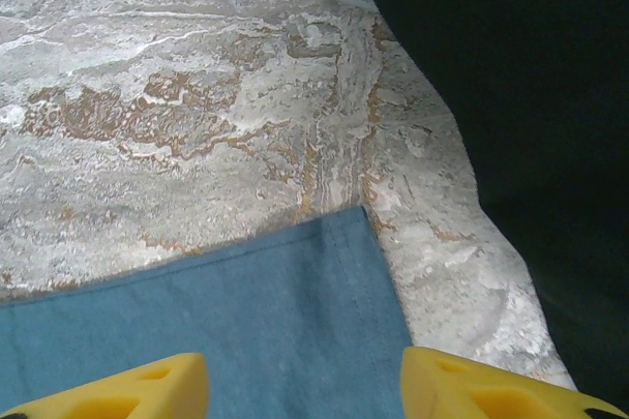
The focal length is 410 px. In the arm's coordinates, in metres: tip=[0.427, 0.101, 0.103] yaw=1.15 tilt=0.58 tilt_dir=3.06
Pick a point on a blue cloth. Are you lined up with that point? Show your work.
Blue cloth: at (292, 311)
Going straight down, the gripper lands at: (344, 316)
Offset right in the picture ≈ -0.023 m
Offset up in the picture ≈ 0.002 m
Picture right, in the arm's axes = (cos(yaw), sin(yaw)) = (cos(1.15), sin(1.15)) = (0.408, 0.913)
Picture up, in the arm's axes = (-sin(yaw), cos(yaw)) = (-0.913, 0.408)
Move = offset right × picture right + offset up × picture up = -0.023 × (0.408, 0.913) + 0.002 × (-0.913, 0.408) = (-0.011, -0.020) m
Goal = tip + move = (0.427, 0.101) + (-0.011, -0.020) = (0.416, 0.081) m
Length of the move = √((-0.011)² + (-0.020)²) = 0.023 m
Lined up (within 0.02 m)? 0.023 ≥ 0.02, so no
